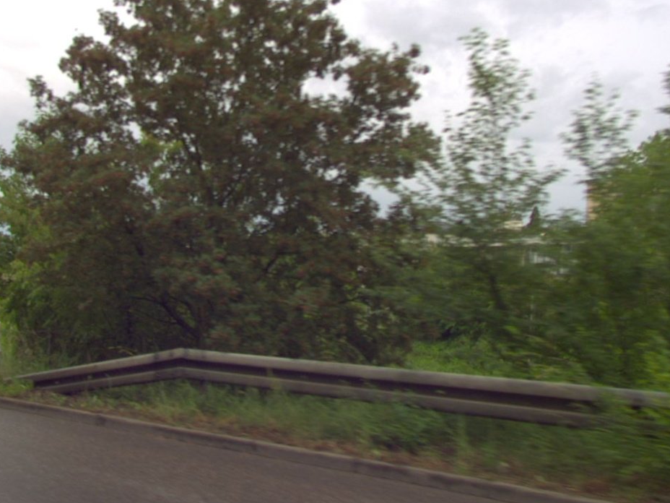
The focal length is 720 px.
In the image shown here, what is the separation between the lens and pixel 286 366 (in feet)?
22.6

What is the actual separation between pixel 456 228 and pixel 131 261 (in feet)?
15.1

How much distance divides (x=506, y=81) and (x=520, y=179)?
885 millimetres

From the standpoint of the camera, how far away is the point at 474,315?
6981 millimetres

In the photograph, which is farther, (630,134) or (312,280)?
(312,280)

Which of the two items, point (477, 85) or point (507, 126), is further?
point (507, 126)

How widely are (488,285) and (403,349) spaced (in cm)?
392

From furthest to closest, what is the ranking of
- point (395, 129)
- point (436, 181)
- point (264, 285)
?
point (395, 129), point (264, 285), point (436, 181)

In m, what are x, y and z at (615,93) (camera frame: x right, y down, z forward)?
(2.34, -1.31, 6.73)

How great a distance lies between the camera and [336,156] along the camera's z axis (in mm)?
9049

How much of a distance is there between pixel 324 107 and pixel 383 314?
320 cm

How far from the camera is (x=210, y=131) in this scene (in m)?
10.1

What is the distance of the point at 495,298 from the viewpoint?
7781 millimetres

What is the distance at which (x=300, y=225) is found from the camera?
31.4 feet

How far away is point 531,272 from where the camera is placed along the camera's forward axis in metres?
7.19

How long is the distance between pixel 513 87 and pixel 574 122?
1.98 ft

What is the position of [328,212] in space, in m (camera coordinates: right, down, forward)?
(-0.10, -0.46, 8.83)

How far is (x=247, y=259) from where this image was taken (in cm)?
874

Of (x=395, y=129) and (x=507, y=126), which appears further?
(x=395, y=129)

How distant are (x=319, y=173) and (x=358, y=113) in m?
0.95

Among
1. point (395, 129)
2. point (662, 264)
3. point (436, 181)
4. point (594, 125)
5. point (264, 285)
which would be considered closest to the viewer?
point (662, 264)

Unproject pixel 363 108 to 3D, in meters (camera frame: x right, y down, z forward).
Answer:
(0.35, -1.90, 10.10)

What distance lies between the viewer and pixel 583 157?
22.8ft
